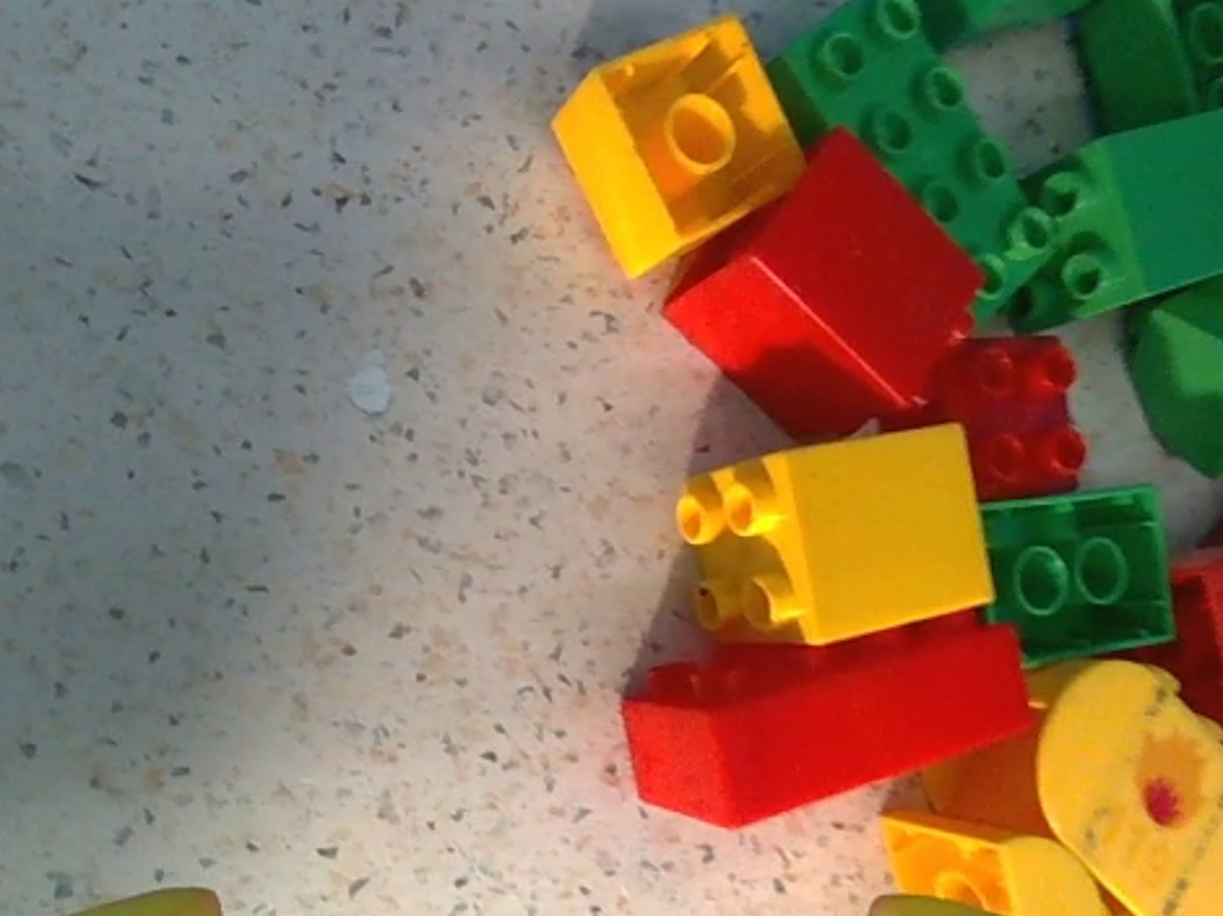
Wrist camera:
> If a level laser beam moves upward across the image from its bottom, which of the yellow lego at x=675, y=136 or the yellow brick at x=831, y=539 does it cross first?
the yellow brick
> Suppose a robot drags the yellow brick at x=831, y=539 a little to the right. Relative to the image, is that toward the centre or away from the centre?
away from the centre
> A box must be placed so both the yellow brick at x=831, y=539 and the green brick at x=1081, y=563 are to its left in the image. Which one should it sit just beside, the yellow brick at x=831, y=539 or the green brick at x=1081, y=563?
the green brick
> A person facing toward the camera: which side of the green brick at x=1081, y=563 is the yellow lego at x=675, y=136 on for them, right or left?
right
